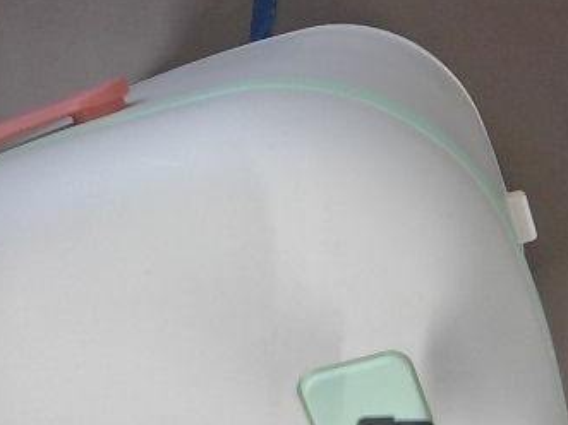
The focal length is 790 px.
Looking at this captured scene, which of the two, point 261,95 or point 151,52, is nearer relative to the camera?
point 261,95

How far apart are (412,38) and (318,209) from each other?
0.178 metres

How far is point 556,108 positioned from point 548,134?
0.012 meters

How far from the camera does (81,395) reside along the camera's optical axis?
184mm

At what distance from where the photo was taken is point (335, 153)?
0.167 m

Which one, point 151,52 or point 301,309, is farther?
point 151,52

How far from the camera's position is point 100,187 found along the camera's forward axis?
7.02 inches

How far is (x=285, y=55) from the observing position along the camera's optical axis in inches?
9.62

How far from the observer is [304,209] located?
166 mm

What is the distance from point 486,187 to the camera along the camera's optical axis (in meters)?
0.184

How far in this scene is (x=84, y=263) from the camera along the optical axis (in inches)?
6.95

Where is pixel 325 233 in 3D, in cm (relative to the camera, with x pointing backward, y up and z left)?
(-16.5, -0.4, -0.9)

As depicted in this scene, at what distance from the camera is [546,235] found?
0.341 m

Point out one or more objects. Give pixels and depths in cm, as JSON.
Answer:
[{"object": "button", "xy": [359, 396], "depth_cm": 17.2}]

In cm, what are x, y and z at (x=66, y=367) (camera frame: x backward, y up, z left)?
(-18.3, -3.5, 4.8)

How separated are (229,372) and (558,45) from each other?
0.685 ft

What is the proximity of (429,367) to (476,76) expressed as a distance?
18.3cm

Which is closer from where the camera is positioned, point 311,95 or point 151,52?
point 311,95
